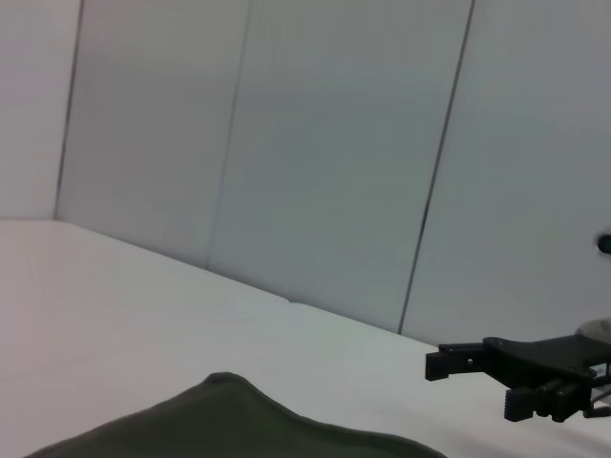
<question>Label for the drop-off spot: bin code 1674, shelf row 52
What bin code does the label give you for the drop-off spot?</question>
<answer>The bin code on the label is 1674.</answer>
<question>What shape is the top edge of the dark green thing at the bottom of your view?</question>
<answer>A low peak with sloping sides</answer>
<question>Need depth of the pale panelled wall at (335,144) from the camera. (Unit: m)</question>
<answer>That's 0.928 meters.</answer>
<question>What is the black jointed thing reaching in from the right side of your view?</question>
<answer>Part of a robot gripper</answer>
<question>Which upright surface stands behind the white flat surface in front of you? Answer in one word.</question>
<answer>Wall</answer>
